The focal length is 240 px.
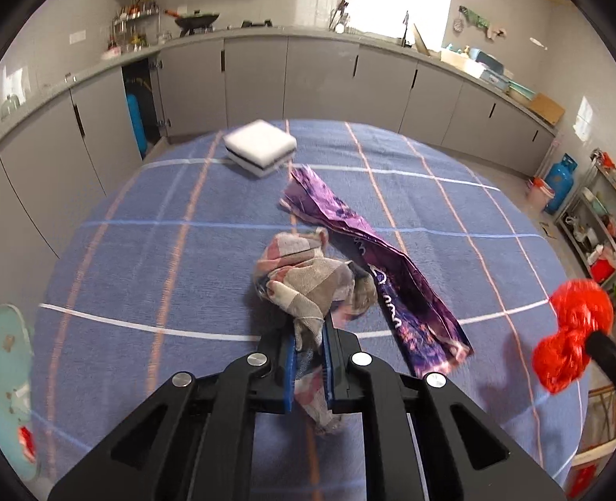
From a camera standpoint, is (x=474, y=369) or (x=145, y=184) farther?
(x=145, y=184)

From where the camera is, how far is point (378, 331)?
146mm

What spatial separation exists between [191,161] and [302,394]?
0.251 meters

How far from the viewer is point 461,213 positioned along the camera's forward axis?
0.234m

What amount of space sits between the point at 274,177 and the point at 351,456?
24.1 centimetres

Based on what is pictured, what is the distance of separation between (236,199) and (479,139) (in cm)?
228.4

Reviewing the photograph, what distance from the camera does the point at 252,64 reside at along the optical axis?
1.123 meters

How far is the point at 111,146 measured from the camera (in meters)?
0.767

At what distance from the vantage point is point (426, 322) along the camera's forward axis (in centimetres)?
14.2

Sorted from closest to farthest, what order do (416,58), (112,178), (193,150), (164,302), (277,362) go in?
(277,362)
(164,302)
(193,150)
(112,178)
(416,58)

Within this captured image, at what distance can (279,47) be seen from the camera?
3.454 ft

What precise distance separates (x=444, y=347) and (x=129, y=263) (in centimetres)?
23.3

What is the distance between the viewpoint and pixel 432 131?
5.119 ft

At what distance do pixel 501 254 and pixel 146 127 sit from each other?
6.327ft

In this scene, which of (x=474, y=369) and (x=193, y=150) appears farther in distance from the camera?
(x=193, y=150)

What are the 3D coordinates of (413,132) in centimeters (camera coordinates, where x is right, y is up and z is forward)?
(80.4, 90.5, 157.5)

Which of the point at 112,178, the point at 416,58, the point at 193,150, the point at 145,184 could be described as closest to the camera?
the point at 145,184

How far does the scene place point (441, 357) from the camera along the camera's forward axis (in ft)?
0.416

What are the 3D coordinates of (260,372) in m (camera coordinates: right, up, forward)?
(-0.016, -0.040, 0.072)

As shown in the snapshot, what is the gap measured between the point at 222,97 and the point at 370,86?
0.957 m

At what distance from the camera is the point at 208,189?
0.695 feet

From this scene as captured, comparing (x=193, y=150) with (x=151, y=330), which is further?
(x=193, y=150)

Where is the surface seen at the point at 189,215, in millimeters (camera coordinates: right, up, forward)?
(-101, 30, 189)
